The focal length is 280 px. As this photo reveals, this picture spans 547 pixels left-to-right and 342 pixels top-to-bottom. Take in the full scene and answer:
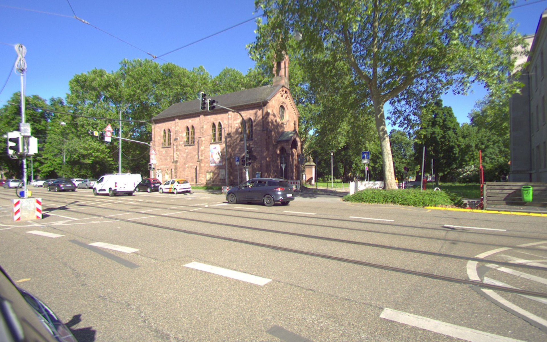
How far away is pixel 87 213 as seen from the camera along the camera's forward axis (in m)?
13.9

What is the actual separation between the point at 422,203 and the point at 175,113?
35.1 metres

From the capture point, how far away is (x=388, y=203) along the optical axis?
16.0m

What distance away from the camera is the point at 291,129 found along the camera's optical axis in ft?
122

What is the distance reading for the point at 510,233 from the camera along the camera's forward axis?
25.4 feet

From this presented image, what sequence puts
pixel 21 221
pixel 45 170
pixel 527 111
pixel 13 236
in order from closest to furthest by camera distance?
pixel 13 236 < pixel 21 221 < pixel 527 111 < pixel 45 170

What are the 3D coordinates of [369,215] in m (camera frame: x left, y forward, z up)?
(-4.37, 12.38, -1.92)

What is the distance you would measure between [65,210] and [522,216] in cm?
2232

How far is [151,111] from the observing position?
48931 mm

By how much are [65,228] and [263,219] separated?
6.67m

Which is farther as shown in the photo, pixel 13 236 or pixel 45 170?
pixel 45 170

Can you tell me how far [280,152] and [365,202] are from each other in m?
18.7

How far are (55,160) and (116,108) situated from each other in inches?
1391

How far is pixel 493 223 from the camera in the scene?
10100 millimetres

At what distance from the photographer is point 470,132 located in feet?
181

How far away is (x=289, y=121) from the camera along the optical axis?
3668cm

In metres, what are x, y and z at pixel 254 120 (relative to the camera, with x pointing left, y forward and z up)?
(1.67, 32.29, 5.52)

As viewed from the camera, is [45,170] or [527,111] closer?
[527,111]

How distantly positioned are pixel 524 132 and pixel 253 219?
32791mm

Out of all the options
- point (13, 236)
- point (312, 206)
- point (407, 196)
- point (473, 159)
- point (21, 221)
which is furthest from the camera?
point (473, 159)

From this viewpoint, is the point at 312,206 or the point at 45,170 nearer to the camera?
the point at 312,206

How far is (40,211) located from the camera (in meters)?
10.2

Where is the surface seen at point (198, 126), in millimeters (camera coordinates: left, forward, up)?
(9123, 36675, 5478)
